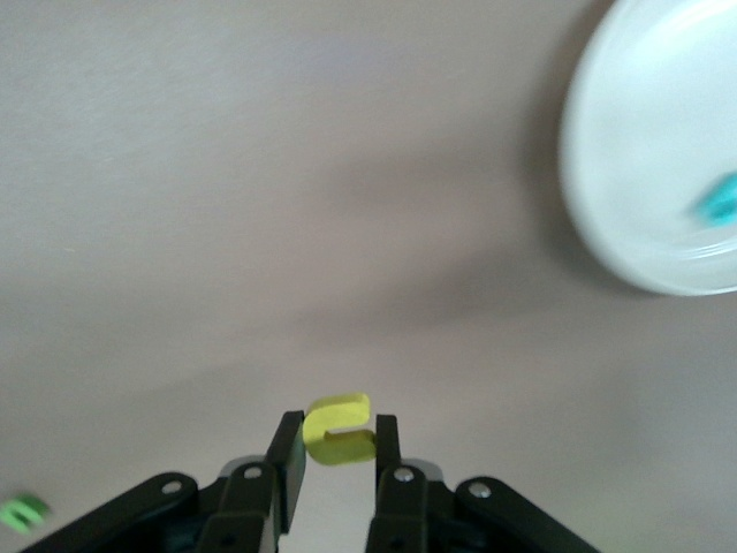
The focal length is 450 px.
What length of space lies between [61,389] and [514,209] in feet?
1.022

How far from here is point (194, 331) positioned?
28.1 cm

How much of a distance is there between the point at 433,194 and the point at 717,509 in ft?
1.143

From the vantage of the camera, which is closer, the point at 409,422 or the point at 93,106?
the point at 93,106

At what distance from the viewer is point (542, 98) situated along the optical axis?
0.804ft

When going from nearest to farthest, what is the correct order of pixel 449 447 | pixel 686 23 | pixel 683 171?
1. pixel 686 23
2. pixel 683 171
3. pixel 449 447

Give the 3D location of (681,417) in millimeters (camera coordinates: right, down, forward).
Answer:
(226, 102, 322)

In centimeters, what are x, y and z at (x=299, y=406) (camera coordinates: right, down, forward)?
(-4.9, 8.7, 30.4)

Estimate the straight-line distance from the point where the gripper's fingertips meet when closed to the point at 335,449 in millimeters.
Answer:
13

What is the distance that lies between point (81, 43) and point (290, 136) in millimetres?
114

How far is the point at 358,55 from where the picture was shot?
0.767 feet

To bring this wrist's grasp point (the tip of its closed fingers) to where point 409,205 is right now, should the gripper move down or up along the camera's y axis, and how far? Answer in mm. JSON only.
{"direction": "up", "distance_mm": 102}

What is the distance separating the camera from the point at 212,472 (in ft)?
1.045

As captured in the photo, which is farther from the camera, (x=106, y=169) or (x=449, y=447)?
(x=449, y=447)

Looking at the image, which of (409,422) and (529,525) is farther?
(409,422)

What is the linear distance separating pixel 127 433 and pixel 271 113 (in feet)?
0.772

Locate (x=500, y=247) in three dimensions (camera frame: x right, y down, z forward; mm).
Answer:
(79, -19, 273)

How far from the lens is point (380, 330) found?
0.288 m

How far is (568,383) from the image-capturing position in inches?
12.13

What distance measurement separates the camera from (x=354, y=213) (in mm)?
262

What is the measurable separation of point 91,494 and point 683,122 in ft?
1.497

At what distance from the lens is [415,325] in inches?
11.34

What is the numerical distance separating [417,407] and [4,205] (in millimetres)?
280

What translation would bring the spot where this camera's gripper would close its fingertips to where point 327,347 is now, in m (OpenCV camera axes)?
(-0.018, -0.015, 0.126)

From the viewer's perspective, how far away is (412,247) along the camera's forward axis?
270mm

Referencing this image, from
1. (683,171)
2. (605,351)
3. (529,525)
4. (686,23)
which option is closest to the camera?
(529,525)

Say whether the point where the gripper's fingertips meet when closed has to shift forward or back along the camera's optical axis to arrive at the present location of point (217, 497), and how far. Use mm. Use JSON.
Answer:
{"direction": "back", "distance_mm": 49}
